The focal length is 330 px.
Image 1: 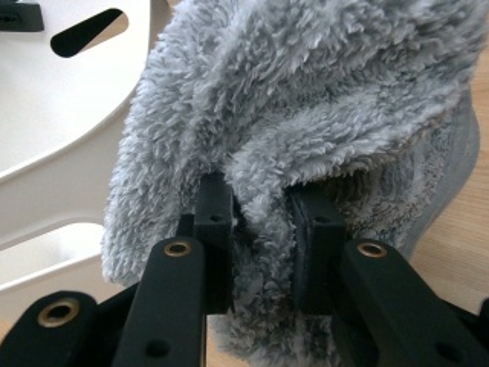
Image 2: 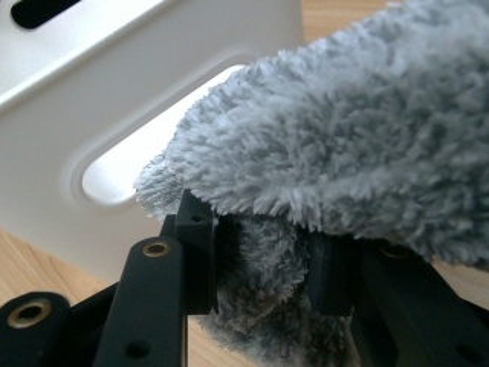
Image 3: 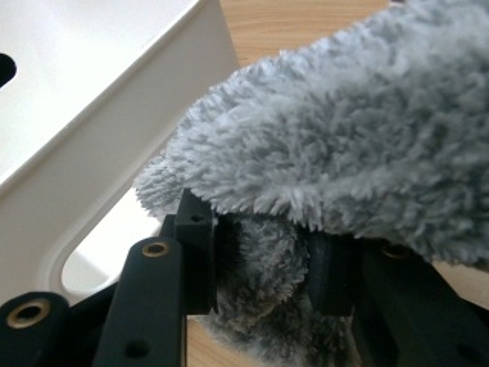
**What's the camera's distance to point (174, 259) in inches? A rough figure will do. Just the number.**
3

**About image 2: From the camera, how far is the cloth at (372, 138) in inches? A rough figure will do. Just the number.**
3

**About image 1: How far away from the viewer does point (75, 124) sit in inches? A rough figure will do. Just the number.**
13

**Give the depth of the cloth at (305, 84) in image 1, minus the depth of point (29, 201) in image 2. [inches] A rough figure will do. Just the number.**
-2

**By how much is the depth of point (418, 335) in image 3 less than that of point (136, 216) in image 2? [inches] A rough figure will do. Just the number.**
5

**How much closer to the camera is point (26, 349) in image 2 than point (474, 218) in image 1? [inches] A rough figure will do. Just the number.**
6

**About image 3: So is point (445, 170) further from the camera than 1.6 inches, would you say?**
Yep

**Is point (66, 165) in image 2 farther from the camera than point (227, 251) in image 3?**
Yep

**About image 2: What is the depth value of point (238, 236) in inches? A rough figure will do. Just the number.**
3

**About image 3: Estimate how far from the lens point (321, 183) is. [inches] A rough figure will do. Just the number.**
3

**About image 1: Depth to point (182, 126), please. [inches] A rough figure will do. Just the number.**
4

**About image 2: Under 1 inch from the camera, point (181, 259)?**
Nope

